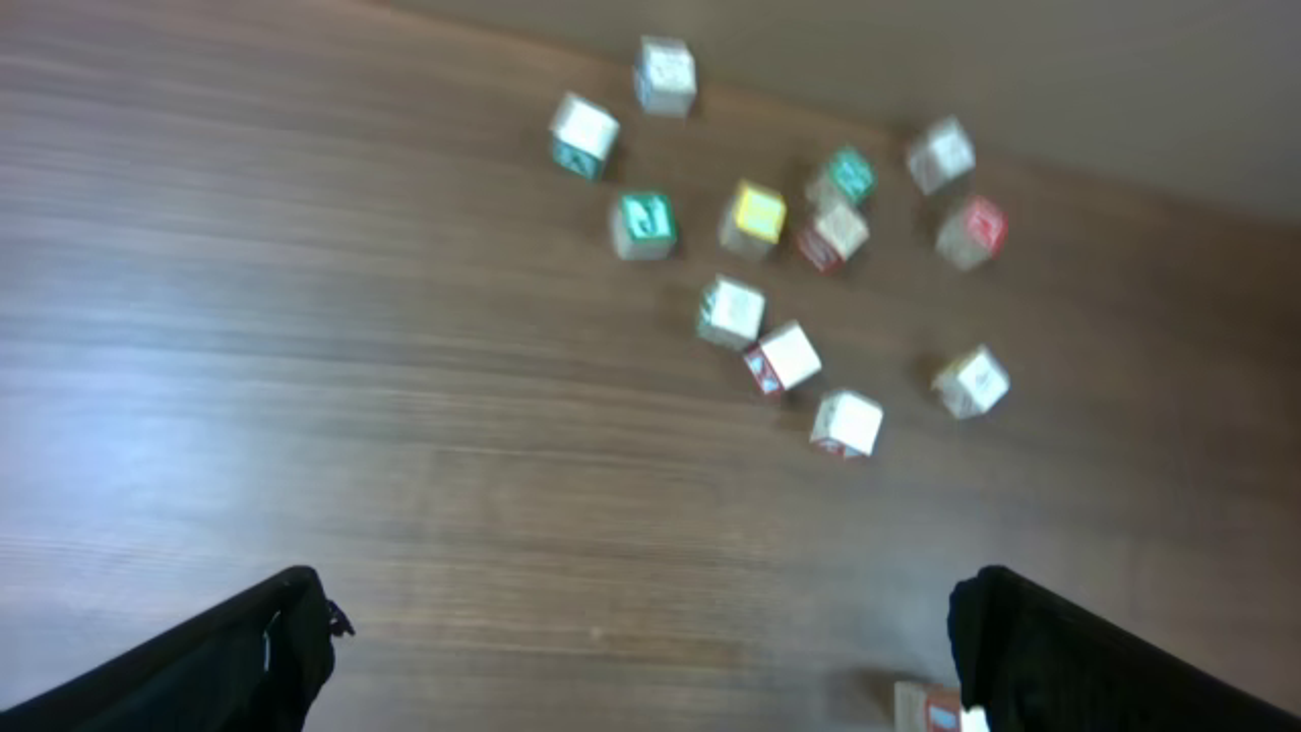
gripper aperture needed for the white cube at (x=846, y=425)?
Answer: 1.5 inches.
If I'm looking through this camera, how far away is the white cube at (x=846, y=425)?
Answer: 16.1 inches.
